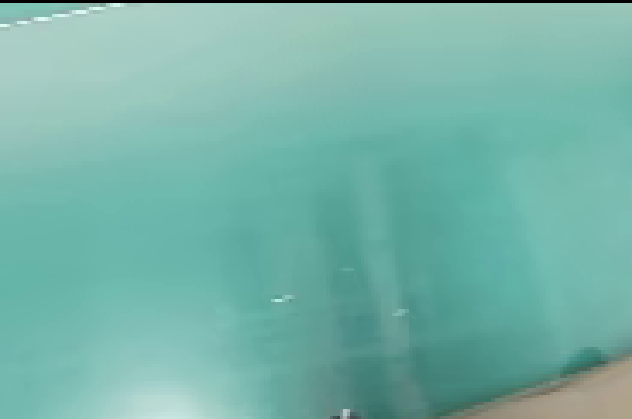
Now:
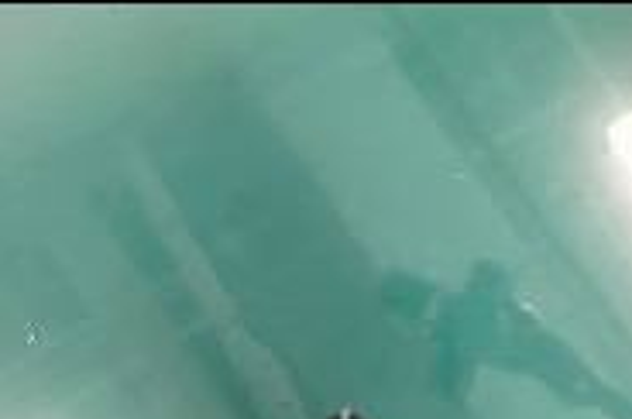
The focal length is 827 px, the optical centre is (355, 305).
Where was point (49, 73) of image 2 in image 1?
[492, 93]
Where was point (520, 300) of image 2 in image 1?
out of view
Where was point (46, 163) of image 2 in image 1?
[467, 168]
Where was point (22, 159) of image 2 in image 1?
[449, 159]
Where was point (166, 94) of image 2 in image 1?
[586, 141]
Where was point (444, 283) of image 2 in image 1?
out of view
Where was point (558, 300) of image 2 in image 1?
out of view
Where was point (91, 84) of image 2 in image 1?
[524, 112]
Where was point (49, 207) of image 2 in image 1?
[459, 207]
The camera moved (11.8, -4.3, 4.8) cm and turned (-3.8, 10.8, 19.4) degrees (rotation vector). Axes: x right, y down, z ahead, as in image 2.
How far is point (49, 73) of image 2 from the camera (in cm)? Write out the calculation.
In image 1: (492, 93)
Lens distortion: small
With the camera's turn undone = (492, 93) rotated by (3.8, -10.8, -19.4) degrees = (250, 28)
Parallax in x = 250 − 49 = 201 px
Pixels from centre = 250 − 355 = -105 px
Depth = (focal length × move right − pixels from centre × move ahead) / parallax = (827 × 11.8 − (-105) × 4.8) / 201 = (9758.6 − (-504)) / 201 = 10262.6 / 201 = 51.1 cm
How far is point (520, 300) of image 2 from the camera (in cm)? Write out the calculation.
In image 1: out of view, so can't triangulate
Estimated depth ≈ 51.6 cm
